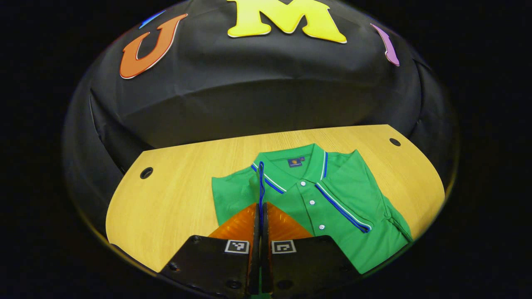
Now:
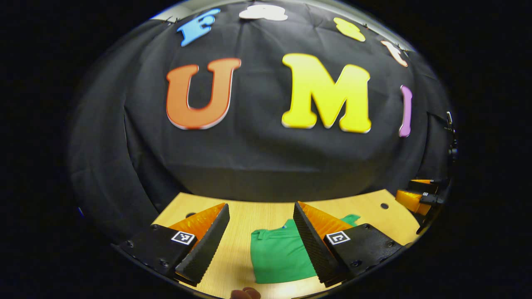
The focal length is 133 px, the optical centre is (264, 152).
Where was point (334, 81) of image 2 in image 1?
[286, 3]
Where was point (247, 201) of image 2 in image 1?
[210, 140]
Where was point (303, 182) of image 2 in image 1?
[273, 99]
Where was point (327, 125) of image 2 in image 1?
[287, 31]
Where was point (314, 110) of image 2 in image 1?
[266, 22]
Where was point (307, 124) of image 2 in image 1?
[260, 32]
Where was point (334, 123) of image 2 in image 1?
[296, 30]
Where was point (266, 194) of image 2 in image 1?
[229, 125]
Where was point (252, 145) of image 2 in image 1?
[198, 64]
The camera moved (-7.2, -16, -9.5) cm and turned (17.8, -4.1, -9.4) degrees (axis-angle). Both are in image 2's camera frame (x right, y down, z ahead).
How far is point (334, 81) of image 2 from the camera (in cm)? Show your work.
In image 1: (286, 3)
Lens distortion: too large to triangulate
Depth ≈ 32.3 cm
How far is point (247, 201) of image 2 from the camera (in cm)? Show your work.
In image 1: (210, 140)
Lens distortion: too large to triangulate
Depth ≈ 47.8 cm
